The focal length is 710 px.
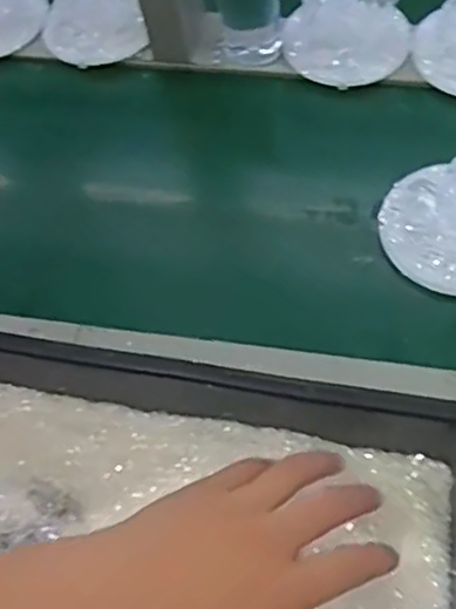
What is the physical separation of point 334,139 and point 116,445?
1.411ft

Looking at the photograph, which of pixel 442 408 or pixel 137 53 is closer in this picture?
pixel 442 408

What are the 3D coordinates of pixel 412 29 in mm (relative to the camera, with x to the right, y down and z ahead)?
(189, -281, 699)

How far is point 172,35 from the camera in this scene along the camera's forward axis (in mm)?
728

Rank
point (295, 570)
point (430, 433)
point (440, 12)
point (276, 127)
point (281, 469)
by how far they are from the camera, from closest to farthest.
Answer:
point (295, 570)
point (281, 469)
point (430, 433)
point (440, 12)
point (276, 127)

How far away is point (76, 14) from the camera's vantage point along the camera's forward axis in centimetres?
77.4

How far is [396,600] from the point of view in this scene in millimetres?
441

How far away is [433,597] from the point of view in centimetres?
43.3

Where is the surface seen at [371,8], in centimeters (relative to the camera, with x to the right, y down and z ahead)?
(14.5, -29.9, 69.1)

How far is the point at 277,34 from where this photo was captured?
699 mm

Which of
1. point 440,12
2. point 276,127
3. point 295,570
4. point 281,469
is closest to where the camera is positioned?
point 295,570

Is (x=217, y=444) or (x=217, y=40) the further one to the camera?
(x=217, y=40)

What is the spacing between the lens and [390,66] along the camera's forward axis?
0.692 metres

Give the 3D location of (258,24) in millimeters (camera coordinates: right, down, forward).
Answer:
(31, -282, 695)

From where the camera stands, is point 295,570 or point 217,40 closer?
point 295,570

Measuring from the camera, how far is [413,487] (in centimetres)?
48.4

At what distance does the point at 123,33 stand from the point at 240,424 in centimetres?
45.3

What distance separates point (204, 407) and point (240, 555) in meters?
0.161

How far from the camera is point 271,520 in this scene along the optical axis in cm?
37.7

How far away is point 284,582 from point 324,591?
0.022 metres

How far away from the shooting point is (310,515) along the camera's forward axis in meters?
0.383

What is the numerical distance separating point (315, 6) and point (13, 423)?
0.479 meters

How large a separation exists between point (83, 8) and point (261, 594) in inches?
25.61
